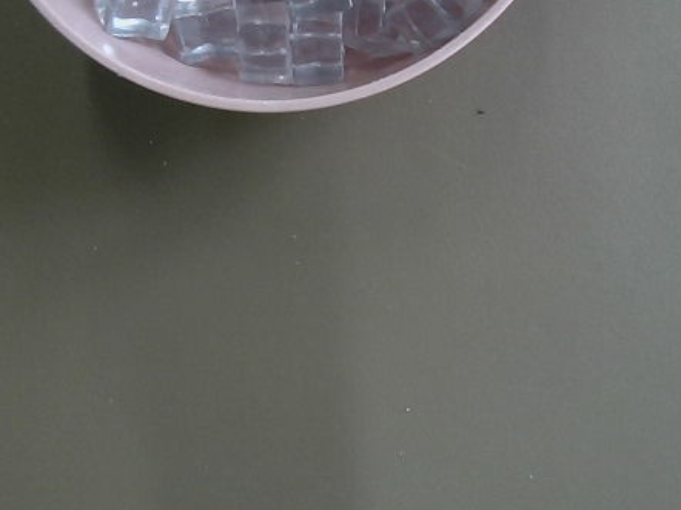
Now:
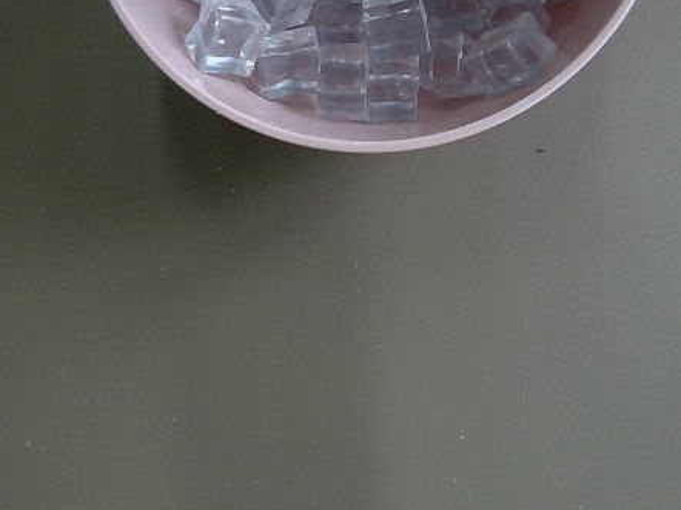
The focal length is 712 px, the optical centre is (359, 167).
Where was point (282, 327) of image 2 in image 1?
[221, 303]
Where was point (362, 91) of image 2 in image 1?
[283, 51]
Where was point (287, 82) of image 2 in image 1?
[207, 46]
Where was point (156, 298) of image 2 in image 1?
[89, 277]
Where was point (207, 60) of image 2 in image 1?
[114, 23]
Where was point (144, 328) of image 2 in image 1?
[78, 309]
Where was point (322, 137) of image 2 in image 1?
[234, 99]
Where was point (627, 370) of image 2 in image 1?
[575, 334]
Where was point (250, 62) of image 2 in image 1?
[165, 24]
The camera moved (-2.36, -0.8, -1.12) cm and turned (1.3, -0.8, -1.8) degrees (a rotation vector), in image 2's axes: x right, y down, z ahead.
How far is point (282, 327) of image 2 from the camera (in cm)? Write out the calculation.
Same point in image 1: (221, 303)
Lens distortion: small
Without the rotation = (221, 303) rotated by (-1.3, 0.8, 1.8) degrees = (226, 315)
Disparity in x = 226 − 282 = -56 px
Pixels from centre = 226 − 359 = -133 px
Depth = (focal length × move right − pixels from centre × move ahead) ÷ disparity = (712 × (-2.36) − (-133) × (-1.12)) ÷ (-56) = (-1680.32 − 148.96) ÷ (-56) = -1829.28 ÷ (-56) = 32.7 cm
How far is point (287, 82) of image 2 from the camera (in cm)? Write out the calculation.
Same point in image 1: (207, 46)
Lens distortion: small
Without the rotation = (207, 46) rotated by (-1.3, 0.8, 1.8) degrees = (221, 58)
Disparity in x = 221 − 287 = -66 px
Pixels from centre = 221 − 359 = -138 px
Depth = (focal length × move right − pixels from centre × move ahead) ÷ disparity = (712 × (-2.36) − (-138) × (-1.12)) ÷ (-66) = (-1680.32 − 154.56) ÷ (-66) = -1834.88 ÷ (-66) = 27.8 cm
